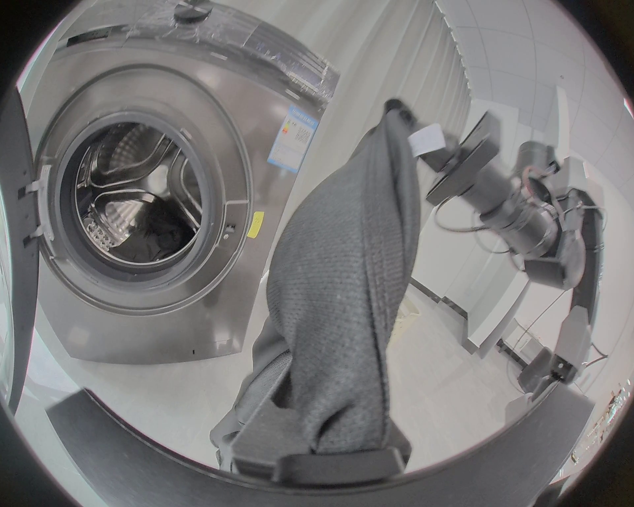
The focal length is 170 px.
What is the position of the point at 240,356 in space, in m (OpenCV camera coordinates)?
(-0.267, 0.359, 0.514)

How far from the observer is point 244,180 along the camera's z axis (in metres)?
0.27

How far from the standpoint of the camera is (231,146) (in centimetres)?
23.2

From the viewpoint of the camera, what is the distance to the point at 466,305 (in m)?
1.76

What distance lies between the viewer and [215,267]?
12.77 inches

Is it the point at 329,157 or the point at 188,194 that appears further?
the point at 329,157

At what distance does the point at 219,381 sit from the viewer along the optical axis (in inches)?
15.84

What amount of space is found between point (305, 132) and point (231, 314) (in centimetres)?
44.9

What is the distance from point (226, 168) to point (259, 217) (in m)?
0.11

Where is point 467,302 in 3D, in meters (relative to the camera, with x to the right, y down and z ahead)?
(1.970, 0.646, 1.751)

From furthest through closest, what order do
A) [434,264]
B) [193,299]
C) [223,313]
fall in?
[434,264], [223,313], [193,299]

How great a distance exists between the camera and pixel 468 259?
67.81 inches

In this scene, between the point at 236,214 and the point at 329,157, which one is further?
the point at 329,157

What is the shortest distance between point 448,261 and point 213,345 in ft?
8.08

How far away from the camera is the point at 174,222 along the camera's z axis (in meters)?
0.42

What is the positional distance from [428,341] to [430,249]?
1.40 metres

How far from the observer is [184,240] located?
1.391 feet

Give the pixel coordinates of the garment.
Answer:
[344, 283]
